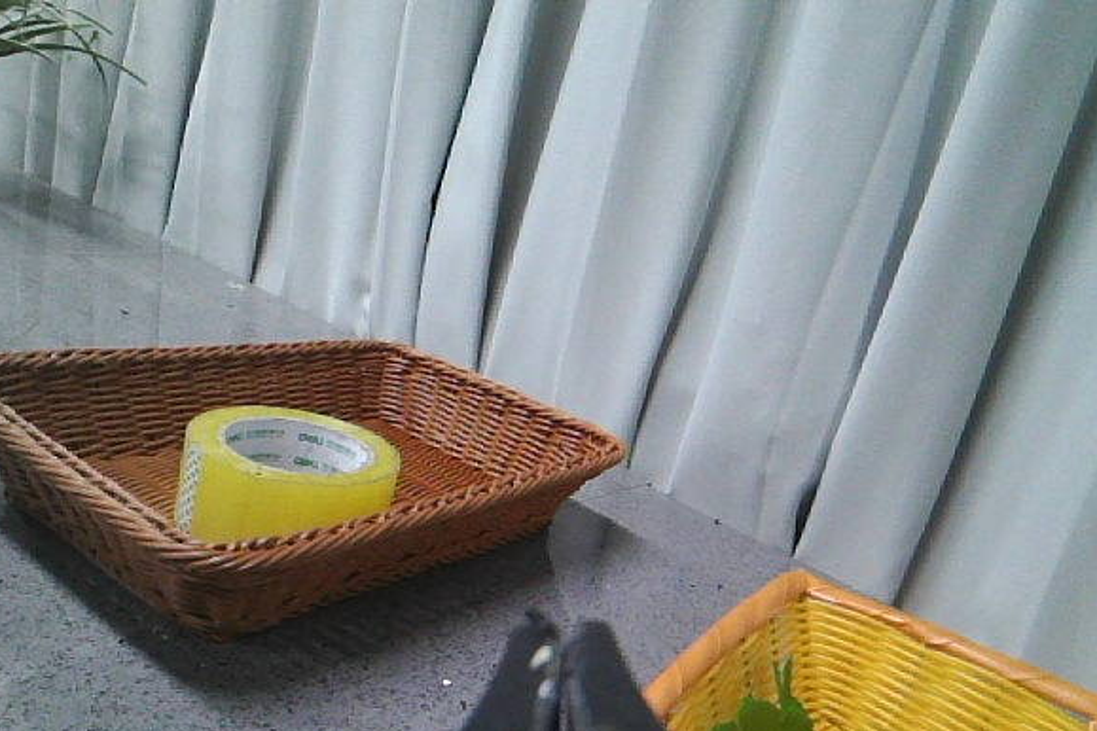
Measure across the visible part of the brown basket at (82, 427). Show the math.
True size ≈ 31.1 cm
Edge pixels: (7, 497), (585, 479)
Size in pixels = sqrt((585 - 7)^2 + (497 - 479)^2) = 578 px
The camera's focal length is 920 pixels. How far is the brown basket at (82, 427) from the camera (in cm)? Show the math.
Distance from the camera = focal length * true size / size in pixels = 920 * 31.1 / 578 = 49.5 cm
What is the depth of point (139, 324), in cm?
81.6
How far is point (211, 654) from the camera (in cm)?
41.0
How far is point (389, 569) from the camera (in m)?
0.482
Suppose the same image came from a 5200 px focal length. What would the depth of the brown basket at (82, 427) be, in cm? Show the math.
Distance from the camera = focal length * true size / size in pixels = 5200 * 31.1 / 578 = 279.8 cm
